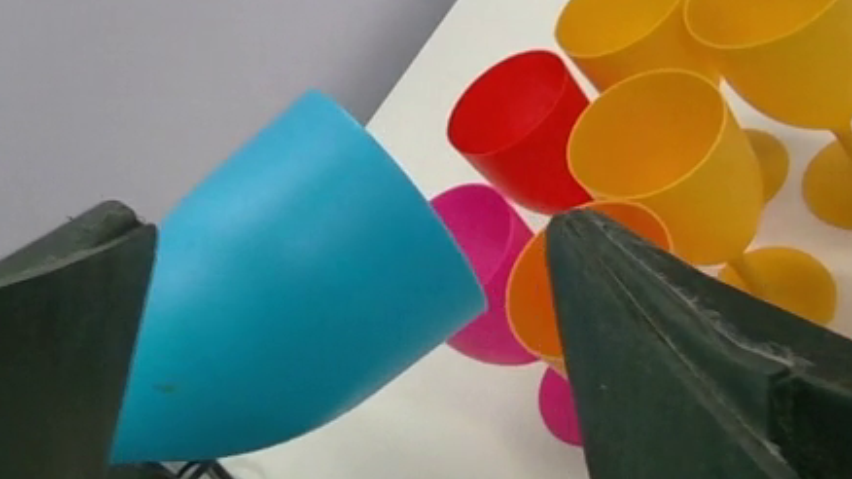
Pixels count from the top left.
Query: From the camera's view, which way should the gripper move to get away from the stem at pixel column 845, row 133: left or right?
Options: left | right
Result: left
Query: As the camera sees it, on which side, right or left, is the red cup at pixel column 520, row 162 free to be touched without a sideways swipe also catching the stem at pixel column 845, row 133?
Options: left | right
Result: left
